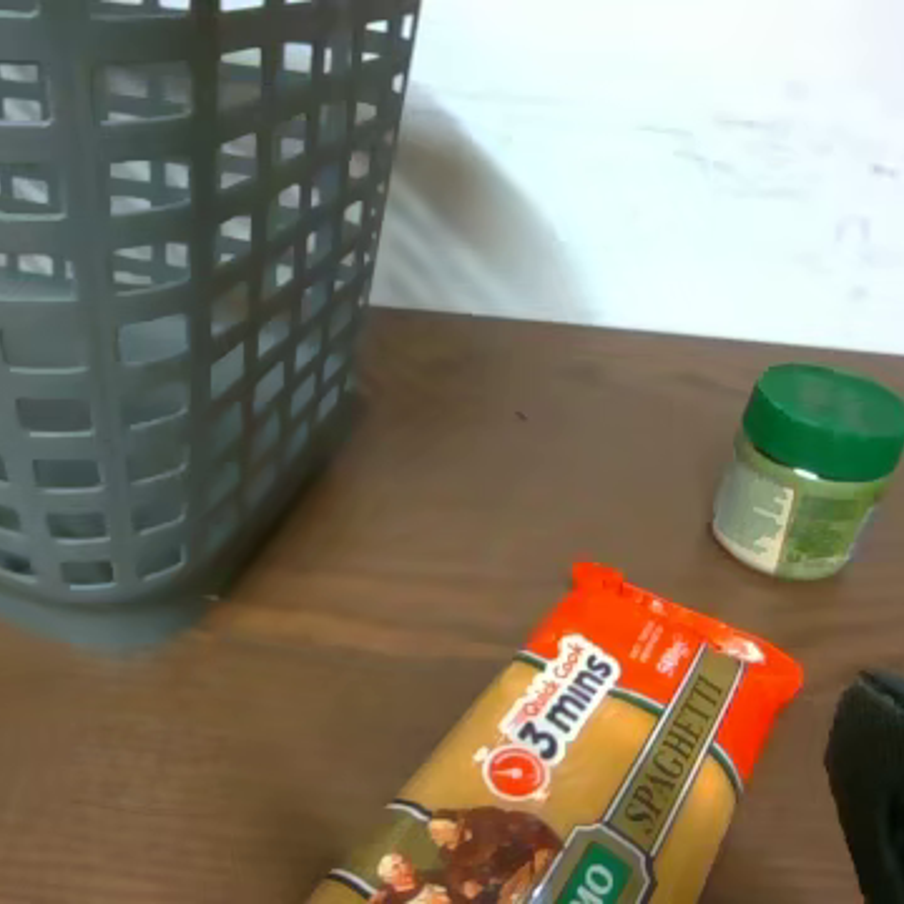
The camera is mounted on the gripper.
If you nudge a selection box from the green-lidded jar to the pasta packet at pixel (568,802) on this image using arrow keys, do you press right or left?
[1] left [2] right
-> [1] left
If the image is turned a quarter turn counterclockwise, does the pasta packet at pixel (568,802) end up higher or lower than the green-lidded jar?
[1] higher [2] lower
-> [2] lower
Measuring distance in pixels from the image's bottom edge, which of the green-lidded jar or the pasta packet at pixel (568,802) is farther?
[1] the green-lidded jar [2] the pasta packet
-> [1] the green-lidded jar
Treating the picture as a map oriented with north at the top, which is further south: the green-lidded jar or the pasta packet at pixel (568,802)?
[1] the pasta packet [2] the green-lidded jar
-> [1] the pasta packet
